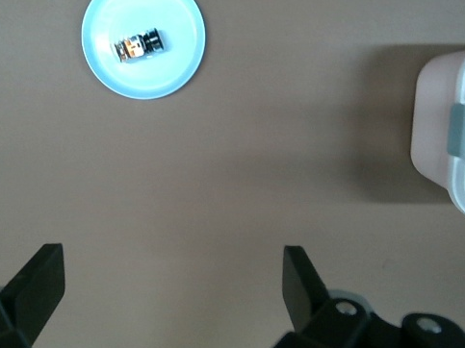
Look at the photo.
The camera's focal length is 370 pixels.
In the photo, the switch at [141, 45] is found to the left of the gripper.
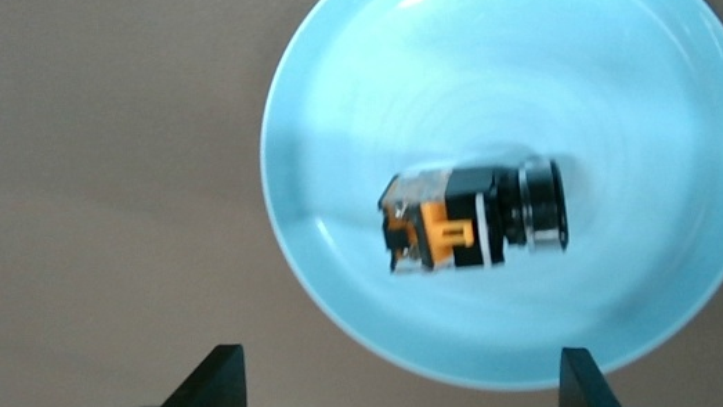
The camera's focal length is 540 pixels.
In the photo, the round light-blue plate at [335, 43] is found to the left of the gripper.
